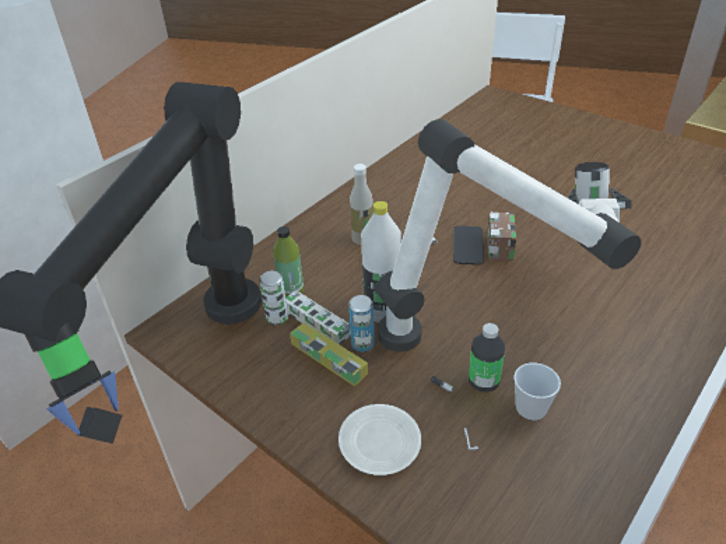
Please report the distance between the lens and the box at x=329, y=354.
1.41 m
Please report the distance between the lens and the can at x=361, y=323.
1.40 m
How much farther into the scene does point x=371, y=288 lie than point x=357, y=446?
0.20 m
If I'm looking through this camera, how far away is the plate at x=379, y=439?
1.28 m
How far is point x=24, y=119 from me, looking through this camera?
1.80 m
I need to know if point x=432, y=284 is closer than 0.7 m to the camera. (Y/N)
N
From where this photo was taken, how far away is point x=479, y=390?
1.37 m
